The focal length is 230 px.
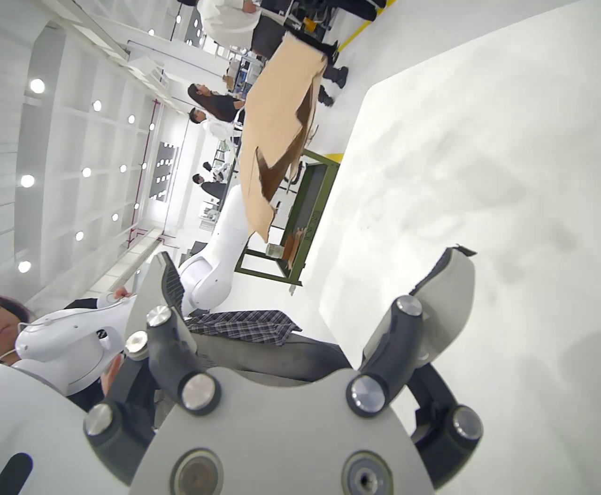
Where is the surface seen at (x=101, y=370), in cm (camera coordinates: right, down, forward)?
(-34.0, 24.3, 37.3)

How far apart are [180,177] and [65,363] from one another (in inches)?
238.59

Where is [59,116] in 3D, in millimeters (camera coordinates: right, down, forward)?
(-4118, -2118, 3619)

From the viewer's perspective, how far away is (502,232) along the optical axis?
24.1 cm

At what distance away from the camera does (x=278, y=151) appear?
173 mm

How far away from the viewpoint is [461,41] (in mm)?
999

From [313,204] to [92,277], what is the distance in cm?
640.9

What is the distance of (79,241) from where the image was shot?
4684mm

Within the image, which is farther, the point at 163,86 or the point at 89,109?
the point at 163,86

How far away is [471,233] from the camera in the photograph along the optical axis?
0.900 feet

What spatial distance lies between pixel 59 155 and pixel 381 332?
5900 mm

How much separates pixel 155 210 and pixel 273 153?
672.3 cm

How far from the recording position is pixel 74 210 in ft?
14.46

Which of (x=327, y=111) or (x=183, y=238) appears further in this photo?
(x=183, y=238)

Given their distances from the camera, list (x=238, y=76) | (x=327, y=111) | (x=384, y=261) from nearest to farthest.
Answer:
(x=384, y=261) < (x=327, y=111) < (x=238, y=76)

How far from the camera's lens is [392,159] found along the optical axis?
0.44 m

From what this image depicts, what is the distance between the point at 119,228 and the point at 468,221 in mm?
7216

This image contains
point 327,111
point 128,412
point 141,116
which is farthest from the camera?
point 141,116

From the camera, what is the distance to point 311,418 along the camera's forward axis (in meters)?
0.05

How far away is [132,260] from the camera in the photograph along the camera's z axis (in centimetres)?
563.0

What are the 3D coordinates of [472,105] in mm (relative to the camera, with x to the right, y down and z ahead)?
(265, -190, 302)

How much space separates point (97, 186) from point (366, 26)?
5.95 metres

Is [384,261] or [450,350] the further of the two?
[384,261]
